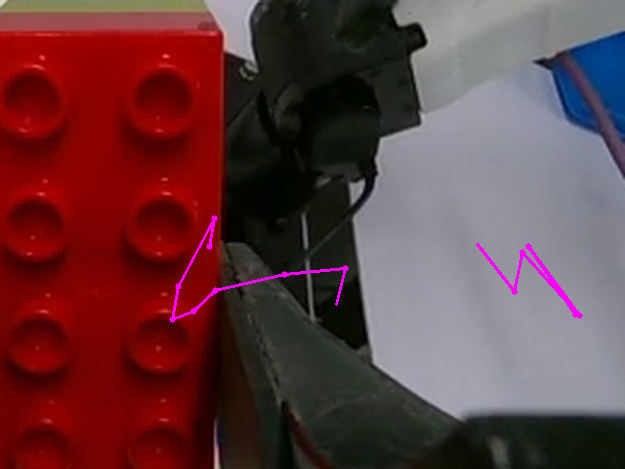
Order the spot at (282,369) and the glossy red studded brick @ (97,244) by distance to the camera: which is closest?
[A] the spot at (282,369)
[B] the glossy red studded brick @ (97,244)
A

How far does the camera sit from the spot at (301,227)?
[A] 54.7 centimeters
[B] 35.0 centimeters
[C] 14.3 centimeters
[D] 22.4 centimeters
A

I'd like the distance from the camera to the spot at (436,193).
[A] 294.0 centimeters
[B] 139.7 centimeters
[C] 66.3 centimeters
C

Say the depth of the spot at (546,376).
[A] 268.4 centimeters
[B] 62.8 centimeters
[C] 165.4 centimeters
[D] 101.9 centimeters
B

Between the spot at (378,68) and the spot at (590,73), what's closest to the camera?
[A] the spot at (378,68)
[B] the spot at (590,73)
A

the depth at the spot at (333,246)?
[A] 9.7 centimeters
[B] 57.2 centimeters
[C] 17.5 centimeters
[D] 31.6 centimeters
B

